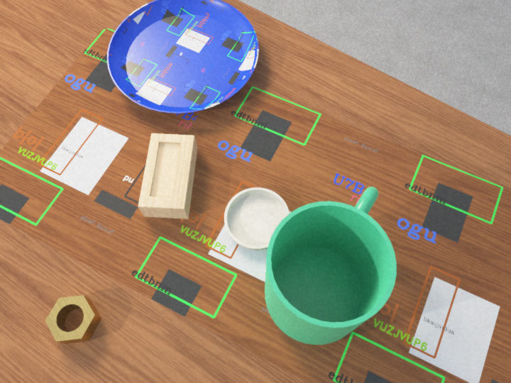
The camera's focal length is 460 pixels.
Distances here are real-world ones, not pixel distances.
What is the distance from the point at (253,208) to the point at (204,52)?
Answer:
0.178 m.
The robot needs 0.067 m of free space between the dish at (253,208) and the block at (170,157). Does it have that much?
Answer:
No.
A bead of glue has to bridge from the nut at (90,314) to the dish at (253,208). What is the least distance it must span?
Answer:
0.119 m.
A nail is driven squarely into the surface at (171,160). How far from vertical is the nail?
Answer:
0 deg.
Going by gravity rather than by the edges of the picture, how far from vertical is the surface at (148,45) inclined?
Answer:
90 deg.
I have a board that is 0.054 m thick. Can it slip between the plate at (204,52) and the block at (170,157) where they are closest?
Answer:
No.
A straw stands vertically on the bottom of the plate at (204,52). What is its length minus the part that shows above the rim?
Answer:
0.013 m.
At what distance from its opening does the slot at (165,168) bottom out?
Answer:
0.003 m.
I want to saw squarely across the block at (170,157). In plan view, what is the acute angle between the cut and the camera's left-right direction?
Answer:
5 deg.
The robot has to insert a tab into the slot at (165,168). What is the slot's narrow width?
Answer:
0.019 m.
